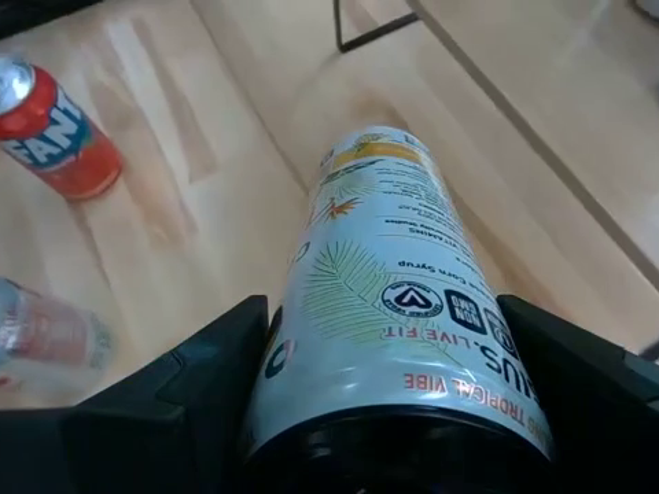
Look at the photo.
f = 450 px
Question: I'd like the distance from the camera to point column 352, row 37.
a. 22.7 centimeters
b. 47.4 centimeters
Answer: b.

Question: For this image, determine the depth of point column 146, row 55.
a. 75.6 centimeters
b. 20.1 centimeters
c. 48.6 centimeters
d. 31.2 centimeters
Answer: c.

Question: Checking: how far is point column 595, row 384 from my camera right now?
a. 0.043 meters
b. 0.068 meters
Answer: b.

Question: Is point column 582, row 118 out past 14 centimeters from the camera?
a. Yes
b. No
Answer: a.

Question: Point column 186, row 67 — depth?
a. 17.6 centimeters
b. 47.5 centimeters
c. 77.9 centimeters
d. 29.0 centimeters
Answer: b.

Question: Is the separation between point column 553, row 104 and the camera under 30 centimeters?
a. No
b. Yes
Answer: b.

